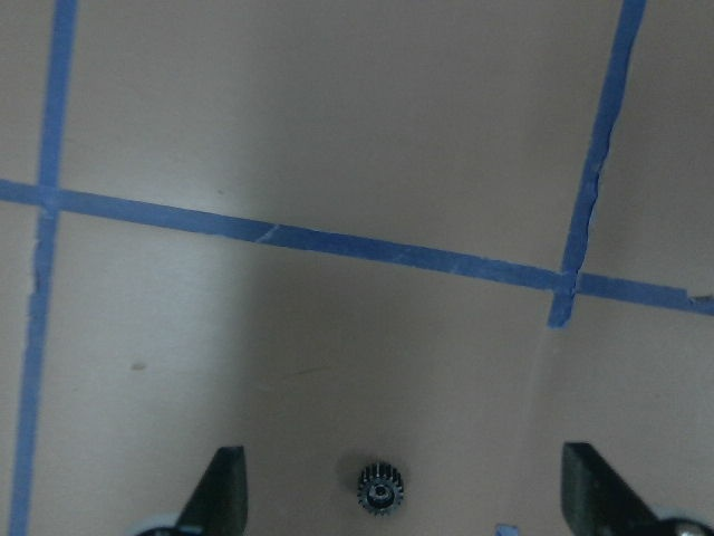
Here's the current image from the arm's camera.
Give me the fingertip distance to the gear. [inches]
~3.7 inches

